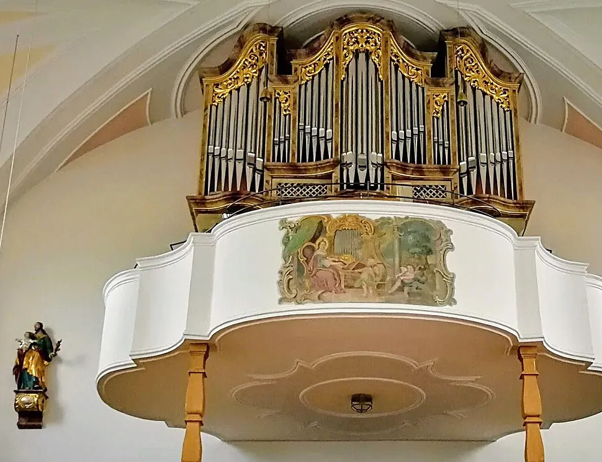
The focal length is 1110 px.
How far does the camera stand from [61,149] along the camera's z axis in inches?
600

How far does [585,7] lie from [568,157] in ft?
8.54

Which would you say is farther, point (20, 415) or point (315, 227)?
point (20, 415)

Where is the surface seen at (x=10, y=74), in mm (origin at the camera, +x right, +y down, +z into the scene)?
(-3672, -1971, 14373)

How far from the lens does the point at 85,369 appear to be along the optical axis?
14411mm

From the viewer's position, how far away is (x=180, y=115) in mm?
16026

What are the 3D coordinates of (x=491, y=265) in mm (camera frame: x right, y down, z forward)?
(1956, 350, 11286)

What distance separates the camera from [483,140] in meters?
13.7

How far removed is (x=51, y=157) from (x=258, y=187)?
11.5ft

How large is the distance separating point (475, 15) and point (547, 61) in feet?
3.72

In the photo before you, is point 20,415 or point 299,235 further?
point 20,415

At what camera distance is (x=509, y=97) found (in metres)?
14.2

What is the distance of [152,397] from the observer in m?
12.8

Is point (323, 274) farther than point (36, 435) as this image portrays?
No

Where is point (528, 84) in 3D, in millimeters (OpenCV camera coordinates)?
(3133, -2014, 15248)

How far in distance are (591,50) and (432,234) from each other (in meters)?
4.48

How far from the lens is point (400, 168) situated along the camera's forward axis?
43.4 ft

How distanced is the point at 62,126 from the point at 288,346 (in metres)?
5.08

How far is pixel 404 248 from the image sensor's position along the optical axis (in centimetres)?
1118

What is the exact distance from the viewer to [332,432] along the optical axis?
45.8ft

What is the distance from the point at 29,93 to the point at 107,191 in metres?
1.82
